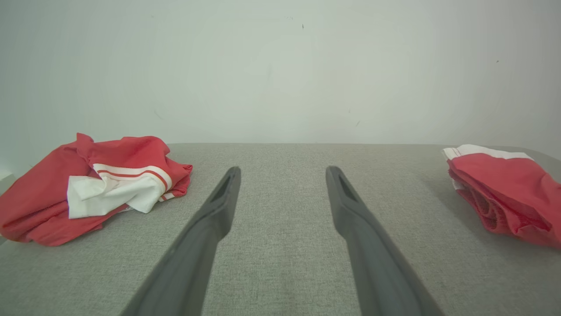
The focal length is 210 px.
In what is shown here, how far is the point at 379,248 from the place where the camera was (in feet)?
0.230

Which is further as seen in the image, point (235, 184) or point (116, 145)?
point (116, 145)

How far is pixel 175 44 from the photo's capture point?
1.718 ft

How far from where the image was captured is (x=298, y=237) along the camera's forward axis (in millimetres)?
241

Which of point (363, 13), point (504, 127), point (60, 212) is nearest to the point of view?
point (60, 212)

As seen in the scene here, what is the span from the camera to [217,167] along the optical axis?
1.213 feet

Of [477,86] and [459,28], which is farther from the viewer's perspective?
[477,86]

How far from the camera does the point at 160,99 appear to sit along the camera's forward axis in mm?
581

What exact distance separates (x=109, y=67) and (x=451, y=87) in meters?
0.949

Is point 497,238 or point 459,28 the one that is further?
point 459,28

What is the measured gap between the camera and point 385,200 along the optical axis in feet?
0.968

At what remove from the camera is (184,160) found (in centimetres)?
39.4

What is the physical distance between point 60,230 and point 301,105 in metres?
0.547

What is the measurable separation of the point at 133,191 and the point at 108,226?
0.178ft

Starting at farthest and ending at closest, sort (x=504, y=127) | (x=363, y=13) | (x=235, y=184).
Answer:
(x=504, y=127), (x=363, y=13), (x=235, y=184)

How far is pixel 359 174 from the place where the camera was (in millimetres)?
349

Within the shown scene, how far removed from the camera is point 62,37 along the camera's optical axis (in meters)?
0.502

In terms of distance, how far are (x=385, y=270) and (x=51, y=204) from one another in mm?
344

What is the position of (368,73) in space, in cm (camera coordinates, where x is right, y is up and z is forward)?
(24.4, 25.7, 57.4)

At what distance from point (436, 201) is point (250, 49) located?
519mm

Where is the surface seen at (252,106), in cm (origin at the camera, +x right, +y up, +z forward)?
(-7.5, 17.1, 60.0)

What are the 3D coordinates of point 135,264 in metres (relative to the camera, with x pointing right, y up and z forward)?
(-0.146, -0.099, 0.212)

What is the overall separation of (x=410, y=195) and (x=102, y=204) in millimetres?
403
